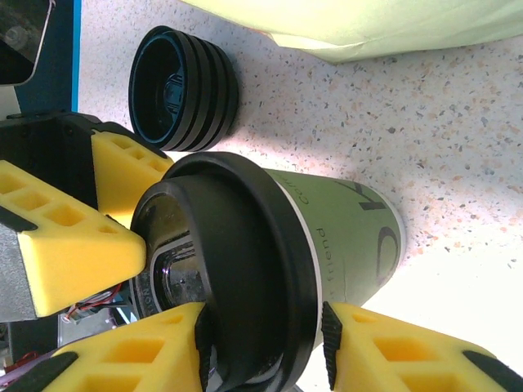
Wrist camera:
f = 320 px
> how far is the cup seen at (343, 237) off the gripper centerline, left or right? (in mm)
right: 27
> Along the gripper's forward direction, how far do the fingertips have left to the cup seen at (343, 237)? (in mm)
28
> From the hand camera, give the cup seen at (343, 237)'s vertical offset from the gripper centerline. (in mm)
up: 10
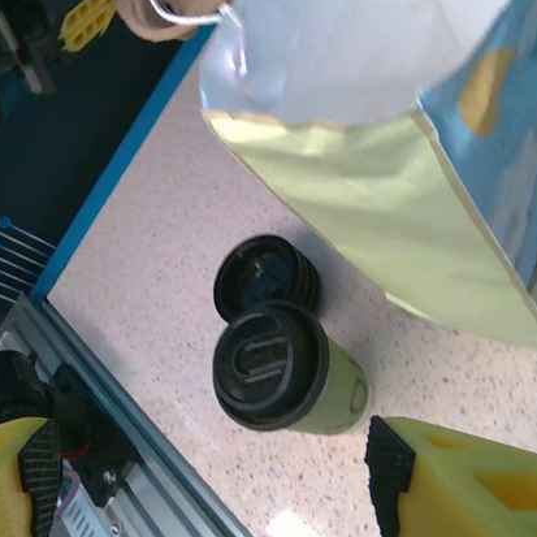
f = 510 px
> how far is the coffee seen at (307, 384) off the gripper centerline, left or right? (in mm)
right: 62
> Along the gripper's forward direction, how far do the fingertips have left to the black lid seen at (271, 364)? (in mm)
195
